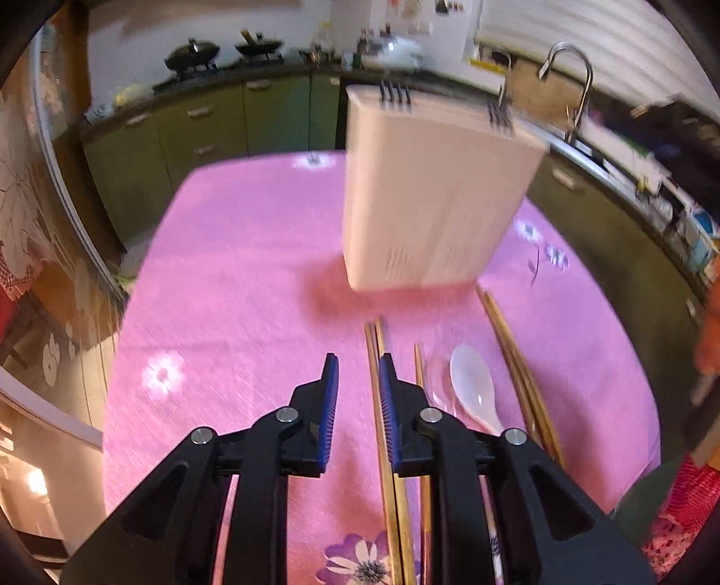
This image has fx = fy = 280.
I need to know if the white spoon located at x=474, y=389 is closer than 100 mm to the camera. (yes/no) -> no
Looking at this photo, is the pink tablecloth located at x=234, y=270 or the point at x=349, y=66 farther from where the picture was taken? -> point at x=349, y=66
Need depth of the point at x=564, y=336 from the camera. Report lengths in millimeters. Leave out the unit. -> 236
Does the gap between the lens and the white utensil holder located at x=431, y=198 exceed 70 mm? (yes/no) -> yes
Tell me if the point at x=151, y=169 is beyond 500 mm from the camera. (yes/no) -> yes
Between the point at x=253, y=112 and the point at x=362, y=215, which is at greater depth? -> point at x=253, y=112
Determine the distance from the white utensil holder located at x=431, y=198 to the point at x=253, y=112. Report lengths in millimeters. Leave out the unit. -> 1475
